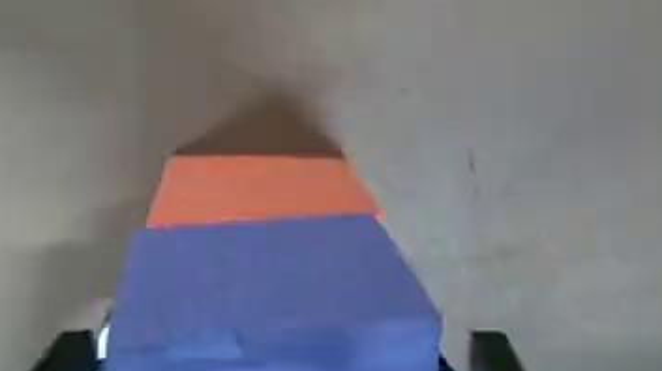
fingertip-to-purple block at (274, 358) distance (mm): 41
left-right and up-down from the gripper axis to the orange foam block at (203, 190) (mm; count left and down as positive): 26, -22
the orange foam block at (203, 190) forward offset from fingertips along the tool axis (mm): 48
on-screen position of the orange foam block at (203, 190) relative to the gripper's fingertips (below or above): above
